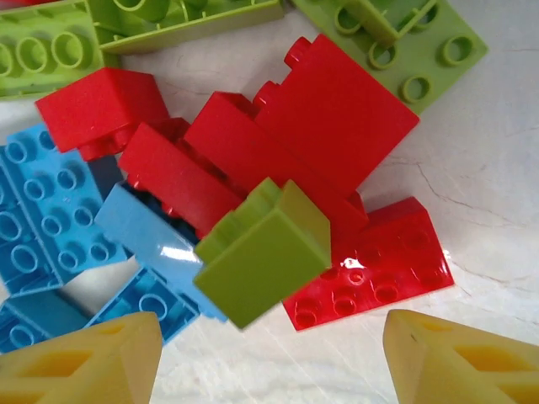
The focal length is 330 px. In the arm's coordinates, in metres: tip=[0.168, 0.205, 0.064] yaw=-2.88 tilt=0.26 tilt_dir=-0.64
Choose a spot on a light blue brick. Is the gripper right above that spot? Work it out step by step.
Light blue brick: pixel (128, 222)
Spot straight below the gripper: (290, 250)
Gap right in the image ~ -0.056 m
Gap up in the image ~ 0.021 m
Image right, in the arm's axes = (cos(yaw), sin(yaw)) = (cos(-2.88), sin(-2.88)) = (-0.966, -0.259)
Image up, in the arm's axes = (-sin(yaw), cos(yaw)) = (0.259, -0.966)
Move = gap right * image right + gap up * image up = -0.056 * (-0.966, -0.259) + 0.021 * (0.259, -0.966) = (0.060, -0.006) m
Target = tip + move = (0.168, 0.205) + (0.060, -0.006) = (0.228, 0.199) m
Distance to move = sqrt(0.060**2 + (-0.006)**2) = 0.060 m
Lined up (within 0.02 m)? 0.060 >= 0.02, so no
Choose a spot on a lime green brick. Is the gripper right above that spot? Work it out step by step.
Lime green brick: pixel (270, 246)
Spot straight below the gripper: (290, 250)
Gap right in the image ~ 0.001 m
Gap up in the image ~ 0.028 m
Image right, in the arm's axes = (cos(yaw), sin(yaw)) = (cos(-2.88), sin(-2.88)) = (-0.966, -0.259)
Image up, in the arm's axes = (-sin(yaw), cos(yaw)) = (0.259, -0.966)
Move = gap right * image right + gap up * image up = 0.001 * (-0.966, -0.259) + 0.028 * (0.259, -0.966) = (0.006, -0.027) m
Target = tip + move = (0.168, 0.205) + (0.006, -0.027) = (0.174, 0.178) m
Distance to move = sqrt(0.006**2 + (-0.027)**2) = 0.028 m
Lined up (within 0.02 m)? 0.028 >= 0.02, so no
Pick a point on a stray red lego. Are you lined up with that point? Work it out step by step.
Stray red lego: pixel (93, 115)
Spot straight below the gripper: (290, 250)
Gap right in the image ~ -0.064 m
Gap up in the image ~ 0.060 m
Image right, in the arm's axes = (cos(yaw), sin(yaw)) = (cos(-2.88), sin(-2.88)) = (-0.966, -0.259)
Image up, in the arm's axes = (-sin(yaw), cos(yaw)) = (0.259, -0.966)
Move = gap right * image right + gap up * image up = -0.064 * (-0.966, -0.259) + 0.060 * (0.259, -0.966) = (0.077, -0.041) m
Target = tip + move = (0.168, 0.205) + (0.077, -0.041) = (0.245, 0.164) m
Distance to move = sqrt(0.077**2 + (-0.041)**2) = 0.087 m
Lined up (within 0.02 m)? 0.087 >= 0.02, so no
